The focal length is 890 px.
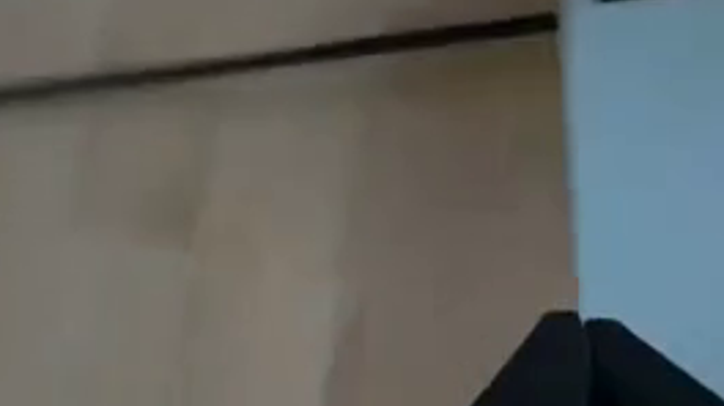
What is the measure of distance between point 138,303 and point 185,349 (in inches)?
0.87

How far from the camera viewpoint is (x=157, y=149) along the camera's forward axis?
0.915 ft

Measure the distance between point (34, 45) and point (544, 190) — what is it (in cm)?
18.3

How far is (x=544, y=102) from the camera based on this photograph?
0.226 meters

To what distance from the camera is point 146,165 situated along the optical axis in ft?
0.914

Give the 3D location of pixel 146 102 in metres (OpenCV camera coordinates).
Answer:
(-0.064, -0.031, 0.285)

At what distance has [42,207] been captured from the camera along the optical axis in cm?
29.2

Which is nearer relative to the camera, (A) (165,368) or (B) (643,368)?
(B) (643,368)

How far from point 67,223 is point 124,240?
23 millimetres

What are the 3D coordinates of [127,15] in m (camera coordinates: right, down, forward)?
(-0.073, -0.060, 0.297)

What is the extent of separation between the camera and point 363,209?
0.243 metres

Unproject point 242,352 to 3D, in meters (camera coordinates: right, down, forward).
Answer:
(-0.031, 0.040, 0.248)

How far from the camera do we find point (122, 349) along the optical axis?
0.265 m

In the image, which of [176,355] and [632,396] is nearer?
[632,396]

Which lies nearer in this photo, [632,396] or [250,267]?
[632,396]

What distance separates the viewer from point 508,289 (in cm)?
21.8

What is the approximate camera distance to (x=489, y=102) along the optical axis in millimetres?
233

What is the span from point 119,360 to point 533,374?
0.653 ft

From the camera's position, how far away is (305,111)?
26.0 cm
